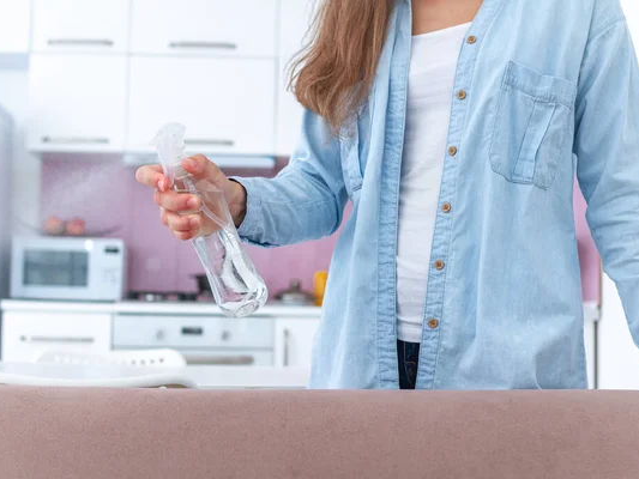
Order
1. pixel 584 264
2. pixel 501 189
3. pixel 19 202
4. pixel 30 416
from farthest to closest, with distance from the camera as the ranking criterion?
pixel 19 202 → pixel 584 264 → pixel 501 189 → pixel 30 416

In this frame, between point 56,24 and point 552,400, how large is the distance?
3389 millimetres

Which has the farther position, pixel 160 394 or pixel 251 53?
pixel 251 53

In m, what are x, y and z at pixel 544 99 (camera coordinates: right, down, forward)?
(0.26, -0.16, 0.96)

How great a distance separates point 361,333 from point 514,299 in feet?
0.60

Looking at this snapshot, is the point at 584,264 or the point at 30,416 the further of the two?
the point at 584,264

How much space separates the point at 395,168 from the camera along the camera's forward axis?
3.33 feet

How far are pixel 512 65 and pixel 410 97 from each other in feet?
0.43

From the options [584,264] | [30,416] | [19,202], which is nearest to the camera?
[30,416]

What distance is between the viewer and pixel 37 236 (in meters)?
3.87

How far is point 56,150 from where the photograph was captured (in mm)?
3606

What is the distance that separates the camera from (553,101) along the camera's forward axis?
3.16 ft

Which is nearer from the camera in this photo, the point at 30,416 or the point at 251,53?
the point at 30,416

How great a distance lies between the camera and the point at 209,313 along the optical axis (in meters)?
3.33

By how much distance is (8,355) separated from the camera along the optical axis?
3349mm

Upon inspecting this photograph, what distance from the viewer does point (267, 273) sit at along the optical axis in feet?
13.3

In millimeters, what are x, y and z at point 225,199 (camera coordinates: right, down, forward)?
(-111, -48, 992)

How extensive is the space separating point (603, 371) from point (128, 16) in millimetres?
2434

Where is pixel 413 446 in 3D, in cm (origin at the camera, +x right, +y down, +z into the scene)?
(7, 16, 66)

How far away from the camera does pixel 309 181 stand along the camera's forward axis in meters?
1.14

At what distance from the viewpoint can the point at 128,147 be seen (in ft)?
11.9

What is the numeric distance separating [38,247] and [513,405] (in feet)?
10.2

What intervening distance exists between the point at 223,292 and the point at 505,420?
396 millimetres
